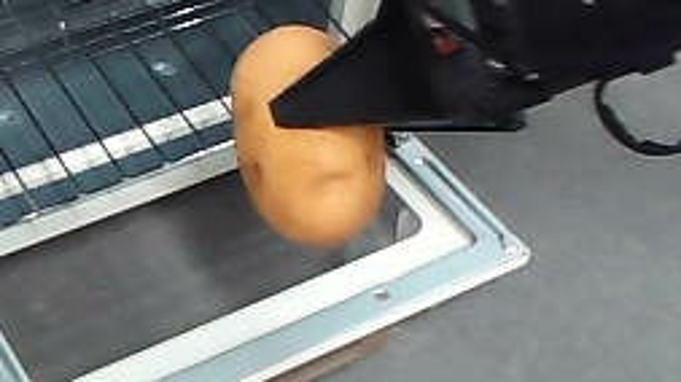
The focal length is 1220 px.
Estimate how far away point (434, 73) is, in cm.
47.6
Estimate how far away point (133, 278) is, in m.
0.651
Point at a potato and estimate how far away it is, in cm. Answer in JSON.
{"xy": [313, 181], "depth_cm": 53.0}
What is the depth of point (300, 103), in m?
0.515
